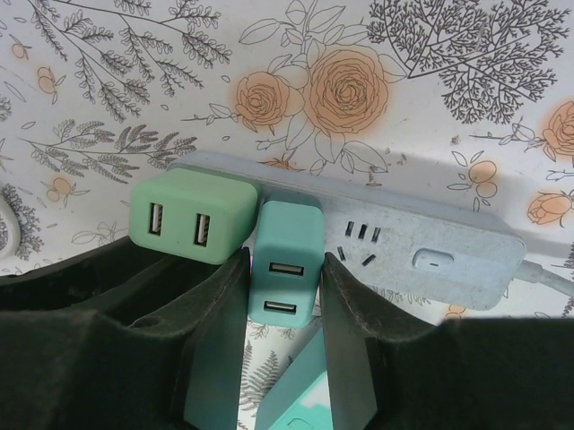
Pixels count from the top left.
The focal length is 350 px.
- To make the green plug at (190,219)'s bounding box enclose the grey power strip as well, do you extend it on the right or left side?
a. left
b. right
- b
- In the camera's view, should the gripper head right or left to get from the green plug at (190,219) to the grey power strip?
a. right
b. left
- a
